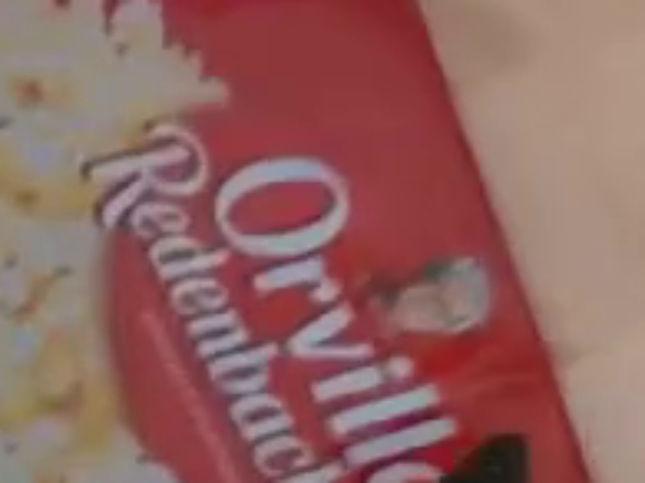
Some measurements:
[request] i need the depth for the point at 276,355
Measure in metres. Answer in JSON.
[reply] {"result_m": 0.145}
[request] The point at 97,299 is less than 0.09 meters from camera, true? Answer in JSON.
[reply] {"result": false}
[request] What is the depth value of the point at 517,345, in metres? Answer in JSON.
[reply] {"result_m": 0.147}
